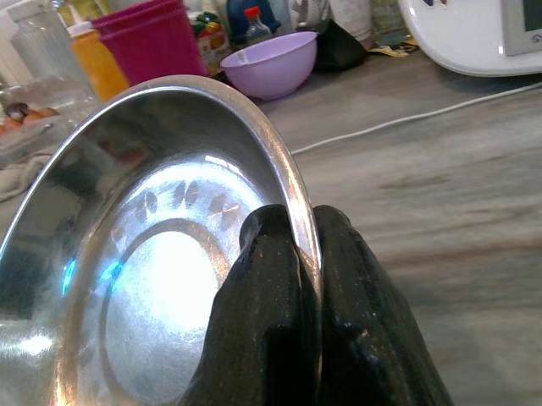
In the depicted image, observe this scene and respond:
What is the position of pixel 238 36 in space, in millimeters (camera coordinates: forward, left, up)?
(538, 51, 252)

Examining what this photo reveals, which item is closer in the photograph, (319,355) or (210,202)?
(319,355)

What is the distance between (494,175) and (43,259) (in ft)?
0.777

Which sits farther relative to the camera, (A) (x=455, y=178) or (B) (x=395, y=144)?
(B) (x=395, y=144)

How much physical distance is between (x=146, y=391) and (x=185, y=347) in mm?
23

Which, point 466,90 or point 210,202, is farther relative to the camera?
point 466,90

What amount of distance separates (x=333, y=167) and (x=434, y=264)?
113mm

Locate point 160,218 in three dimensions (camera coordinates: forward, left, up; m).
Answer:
(0.154, 0.049, -0.009)

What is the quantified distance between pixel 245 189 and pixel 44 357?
0.118 metres

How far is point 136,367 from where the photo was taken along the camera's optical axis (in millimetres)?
135

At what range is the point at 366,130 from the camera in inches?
10.99

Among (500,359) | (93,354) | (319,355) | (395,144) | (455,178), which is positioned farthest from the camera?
(395,144)

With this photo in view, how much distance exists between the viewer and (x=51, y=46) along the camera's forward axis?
64.9cm

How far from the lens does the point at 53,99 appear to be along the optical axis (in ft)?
2.157

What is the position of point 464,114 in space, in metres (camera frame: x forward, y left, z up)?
(0.252, -0.143, 0.061)

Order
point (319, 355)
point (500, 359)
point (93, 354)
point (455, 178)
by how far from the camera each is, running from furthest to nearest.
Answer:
point (455, 178) → point (93, 354) → point (500, 359) → point (319, 355)

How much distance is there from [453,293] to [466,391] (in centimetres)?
3.9

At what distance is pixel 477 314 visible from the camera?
5.11 inches

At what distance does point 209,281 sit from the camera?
0.130 meters

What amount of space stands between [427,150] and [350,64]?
24.7cm

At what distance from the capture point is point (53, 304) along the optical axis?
6.30 inches

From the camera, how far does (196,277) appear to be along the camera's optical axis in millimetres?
133

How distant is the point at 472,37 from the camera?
271 millimetres
